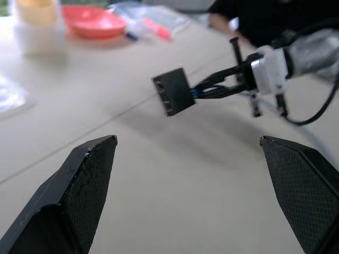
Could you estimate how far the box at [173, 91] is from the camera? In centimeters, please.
29.0 cm, roughly.
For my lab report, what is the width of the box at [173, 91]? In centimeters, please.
My estimate is 4.4 cm.
